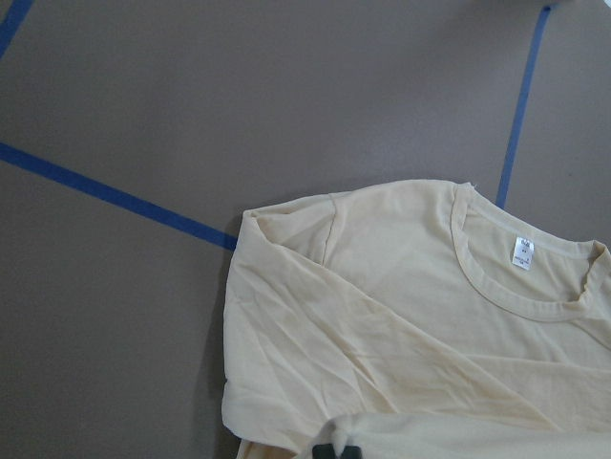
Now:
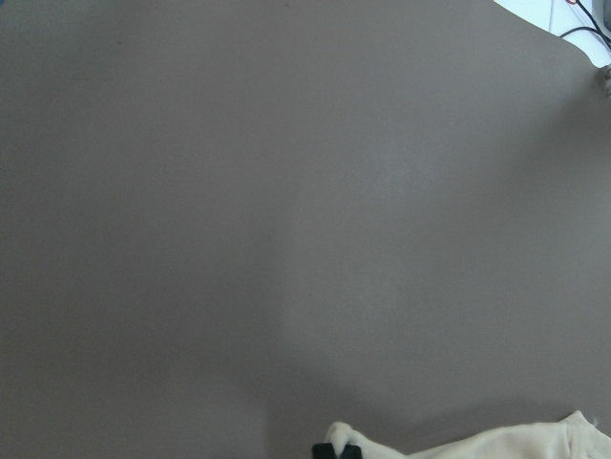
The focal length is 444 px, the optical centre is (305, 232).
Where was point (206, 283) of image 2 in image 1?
[231, 87]
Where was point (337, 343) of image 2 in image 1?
[311, 129]
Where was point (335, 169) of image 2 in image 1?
[312, 20]
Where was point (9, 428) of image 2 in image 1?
[132, 153]
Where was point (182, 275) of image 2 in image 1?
[217, 82]
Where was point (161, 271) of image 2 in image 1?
[204, 78]
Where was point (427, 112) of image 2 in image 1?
out of view
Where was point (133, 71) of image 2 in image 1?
out of view
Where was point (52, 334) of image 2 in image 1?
[147, 108]
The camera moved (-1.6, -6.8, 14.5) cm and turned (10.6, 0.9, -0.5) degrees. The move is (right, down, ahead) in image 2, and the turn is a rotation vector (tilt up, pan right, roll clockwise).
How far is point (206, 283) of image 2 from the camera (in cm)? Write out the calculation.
In image 1: (231, 87)
Lens distortion: small
With the camera's turn undone = (231, 87) rotated by (-10.6, -0.9, 0.5) degrees = (228, 173)
Disparity in y = 173 - 283 = -110 px
Pixels from centre = 173 - 232 = -59 px
Depth = (focal length · move down - pixels from centre · move ahead) / disparity = (444 · (-6.8) - (-59) · 14.5) / (-110) = (-3019.2 - (-855.5)) / (-110) = -2163.7 / (-110) = 19.7 cm
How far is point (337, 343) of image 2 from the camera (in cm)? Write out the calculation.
In image 1: (311, 129)
Lens distortion: small
With the camera's turn undone = (311, 129) rotated by (-10.6, -0.9, 0.5) degrees = (304, 213)
Disparity in y = 213 - 343 = -130 px
Pixels from centre = 213 - 232 = -19 px
Depth = (focal length · move down - pixels from centre · move ahead) / disparity = (444 · (-6.8) - (-19) · 14.5) / (-130) = (-3019.2 - (-275.5)) / (-130) = -2743.7 / (-130) = 21.1 cm
